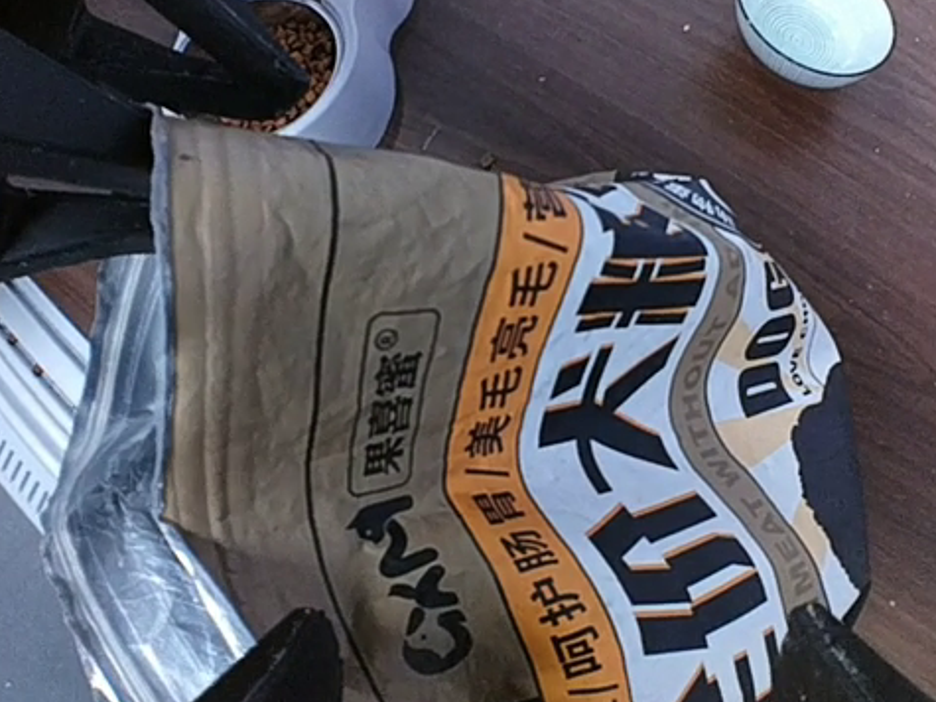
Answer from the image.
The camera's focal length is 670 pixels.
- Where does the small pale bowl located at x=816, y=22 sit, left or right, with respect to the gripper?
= right
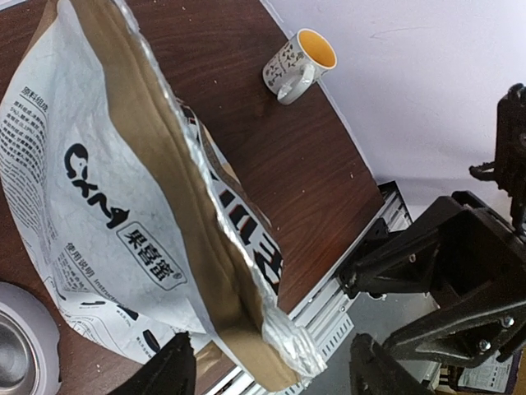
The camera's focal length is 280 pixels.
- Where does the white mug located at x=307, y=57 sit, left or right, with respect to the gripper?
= right
